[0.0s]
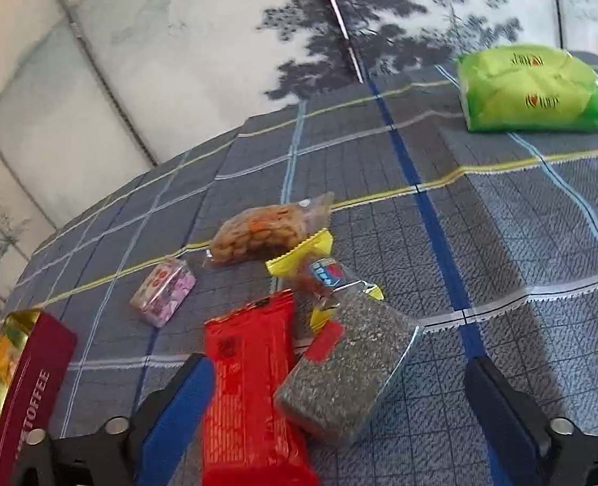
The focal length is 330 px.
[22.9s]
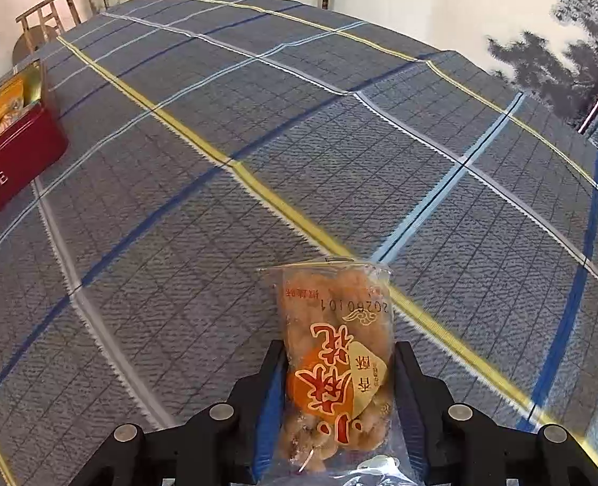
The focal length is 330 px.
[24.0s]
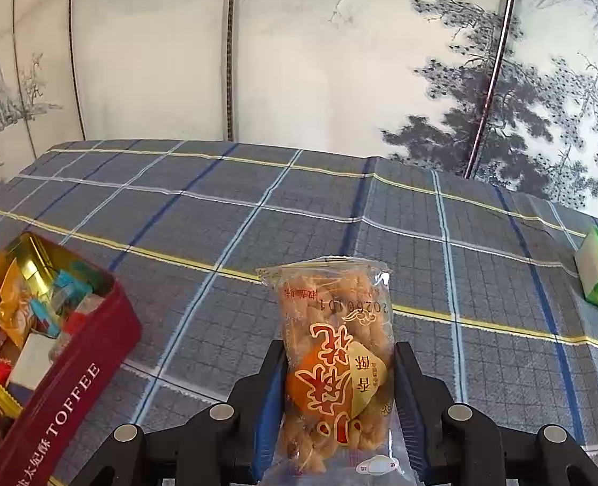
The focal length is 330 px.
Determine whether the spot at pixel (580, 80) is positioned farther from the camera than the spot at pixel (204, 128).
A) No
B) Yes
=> A) No
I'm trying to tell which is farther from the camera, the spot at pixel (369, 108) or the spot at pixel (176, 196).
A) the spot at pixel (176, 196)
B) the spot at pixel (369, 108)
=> B) the spot at pixel (369, 108)
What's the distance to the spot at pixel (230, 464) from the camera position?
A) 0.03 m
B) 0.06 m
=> B) 0.06 m
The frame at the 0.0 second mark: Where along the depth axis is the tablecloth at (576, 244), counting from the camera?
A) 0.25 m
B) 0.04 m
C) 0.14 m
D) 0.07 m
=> C) 0.14 m
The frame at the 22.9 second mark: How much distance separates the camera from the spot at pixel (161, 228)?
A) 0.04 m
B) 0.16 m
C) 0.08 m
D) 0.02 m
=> B) 0.16 m
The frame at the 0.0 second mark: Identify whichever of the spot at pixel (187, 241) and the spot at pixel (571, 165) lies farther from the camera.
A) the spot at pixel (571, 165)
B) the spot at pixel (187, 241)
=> B) the spot at pixel (187, 241)
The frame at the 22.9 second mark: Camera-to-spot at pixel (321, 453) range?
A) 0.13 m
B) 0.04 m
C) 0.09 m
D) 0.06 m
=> C) 0.09 m
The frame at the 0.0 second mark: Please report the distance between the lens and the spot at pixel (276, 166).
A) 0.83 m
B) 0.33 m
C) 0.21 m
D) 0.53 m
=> B) 0.33 m
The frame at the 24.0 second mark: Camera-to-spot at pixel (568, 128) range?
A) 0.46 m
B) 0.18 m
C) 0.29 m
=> A) 0.46 m
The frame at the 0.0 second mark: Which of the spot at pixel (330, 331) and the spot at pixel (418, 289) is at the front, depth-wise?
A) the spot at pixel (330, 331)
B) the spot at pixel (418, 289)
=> A) the spot at pixel (330, 331)
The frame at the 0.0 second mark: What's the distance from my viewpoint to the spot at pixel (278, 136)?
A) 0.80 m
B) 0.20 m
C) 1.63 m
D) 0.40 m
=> D) 0.40 m
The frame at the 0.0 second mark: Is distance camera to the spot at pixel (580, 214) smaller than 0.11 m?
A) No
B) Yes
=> A) No
